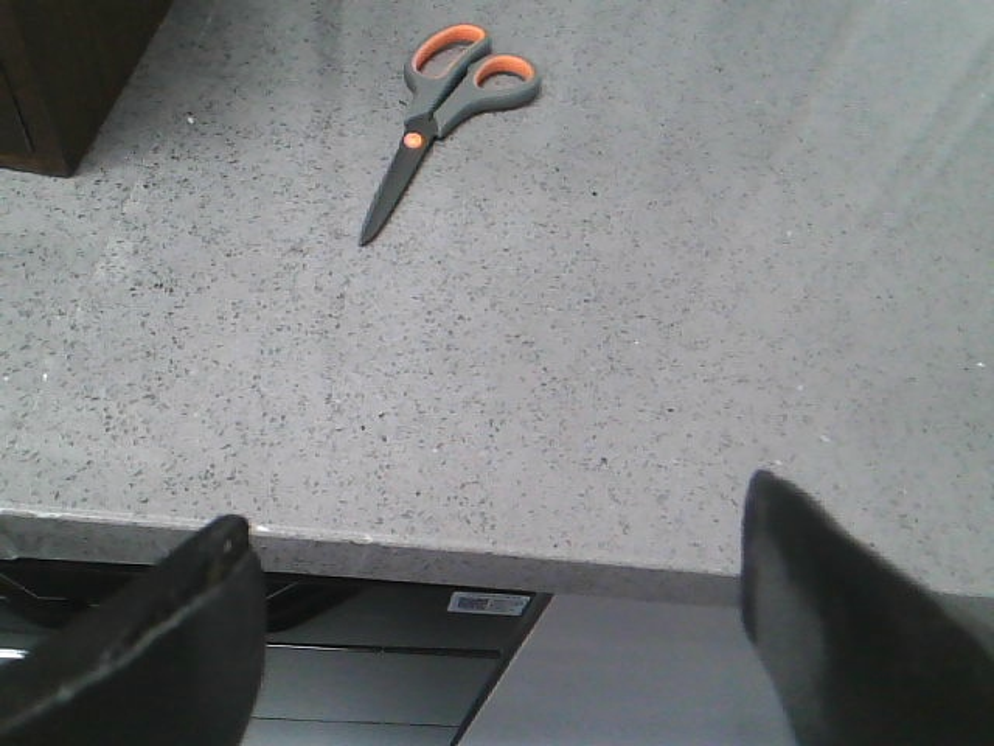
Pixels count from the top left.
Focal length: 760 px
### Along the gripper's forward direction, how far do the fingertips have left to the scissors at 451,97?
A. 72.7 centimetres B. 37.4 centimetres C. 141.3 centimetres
B

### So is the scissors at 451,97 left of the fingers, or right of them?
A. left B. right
A

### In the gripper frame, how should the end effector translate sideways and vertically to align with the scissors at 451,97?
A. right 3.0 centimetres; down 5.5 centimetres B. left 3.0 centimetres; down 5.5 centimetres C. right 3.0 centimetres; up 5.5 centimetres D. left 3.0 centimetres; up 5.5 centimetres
D

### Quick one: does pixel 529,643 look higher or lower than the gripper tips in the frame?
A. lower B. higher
A

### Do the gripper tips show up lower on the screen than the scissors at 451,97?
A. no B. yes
B

